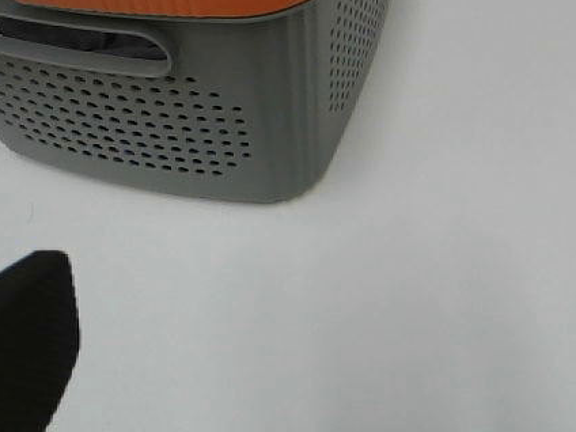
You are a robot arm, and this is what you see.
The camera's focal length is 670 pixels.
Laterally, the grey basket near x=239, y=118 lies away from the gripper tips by 4.9 centimeters to the left.
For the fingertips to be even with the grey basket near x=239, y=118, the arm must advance 22.9 centimeters.
